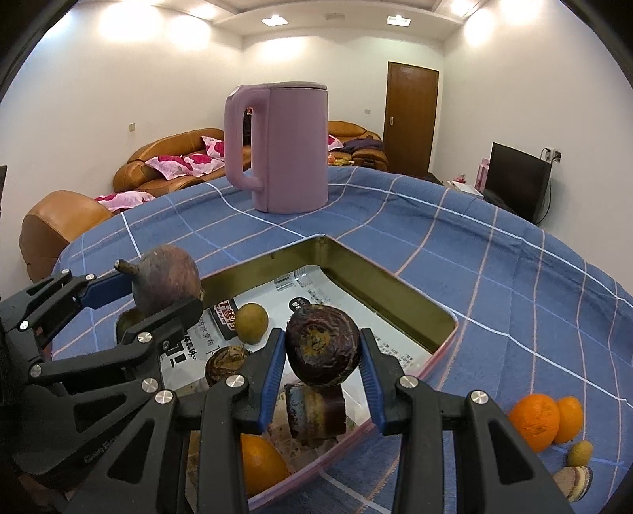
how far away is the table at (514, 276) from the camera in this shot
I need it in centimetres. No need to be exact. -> 24 cm
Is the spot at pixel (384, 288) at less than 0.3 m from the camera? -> Yes
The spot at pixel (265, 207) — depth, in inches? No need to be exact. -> 15 in
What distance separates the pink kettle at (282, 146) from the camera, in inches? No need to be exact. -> 13 in
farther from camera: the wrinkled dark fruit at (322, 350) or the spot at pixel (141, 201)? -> The spot at pixel (141, 201)
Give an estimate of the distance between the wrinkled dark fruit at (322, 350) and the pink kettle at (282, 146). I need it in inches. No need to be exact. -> 12 in
